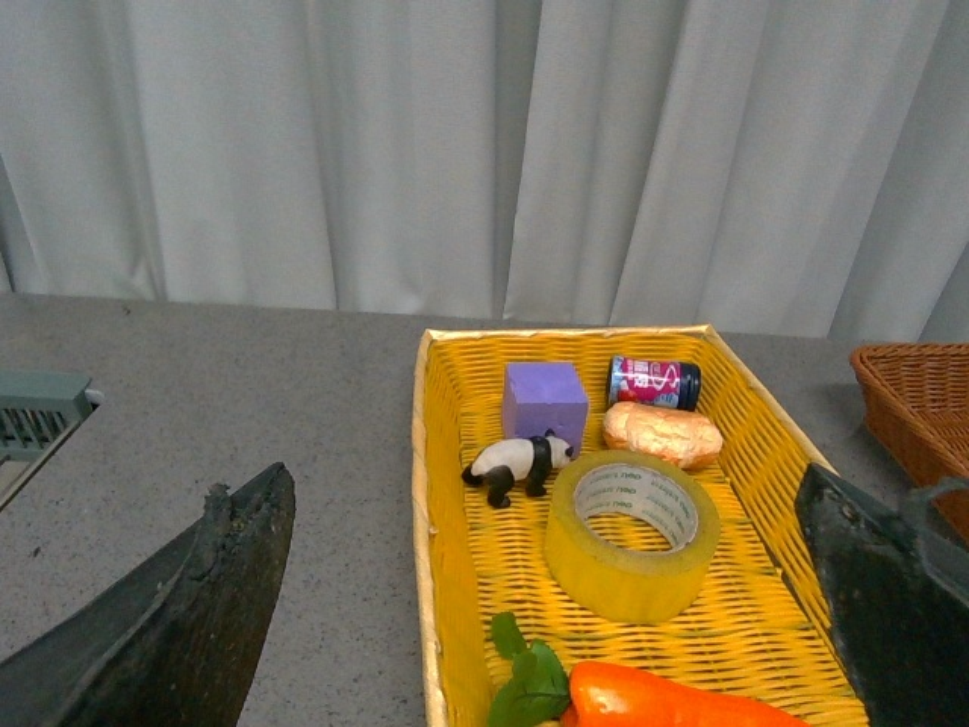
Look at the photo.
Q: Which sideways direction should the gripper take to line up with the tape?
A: right
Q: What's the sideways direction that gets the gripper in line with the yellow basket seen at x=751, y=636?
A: right
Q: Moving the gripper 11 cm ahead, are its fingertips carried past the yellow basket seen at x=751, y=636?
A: no
